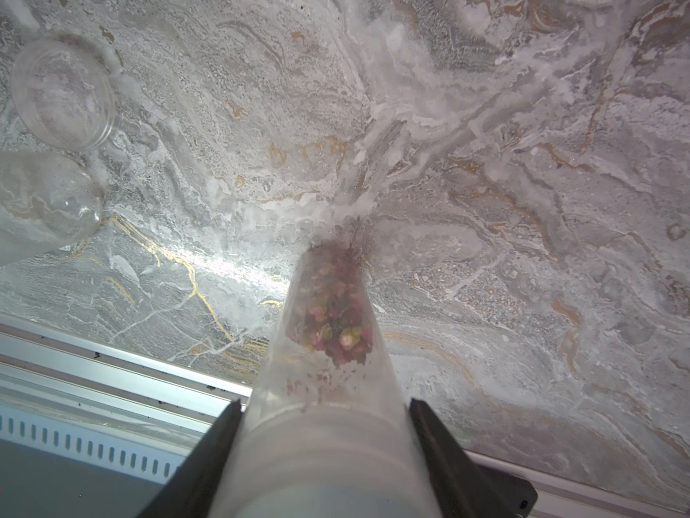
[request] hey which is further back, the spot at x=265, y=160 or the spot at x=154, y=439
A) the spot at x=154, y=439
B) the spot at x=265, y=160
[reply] A)
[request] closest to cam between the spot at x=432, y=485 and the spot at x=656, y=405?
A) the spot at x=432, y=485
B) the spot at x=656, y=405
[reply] A)
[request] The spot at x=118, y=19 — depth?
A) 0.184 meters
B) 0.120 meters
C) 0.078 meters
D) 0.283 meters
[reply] A)
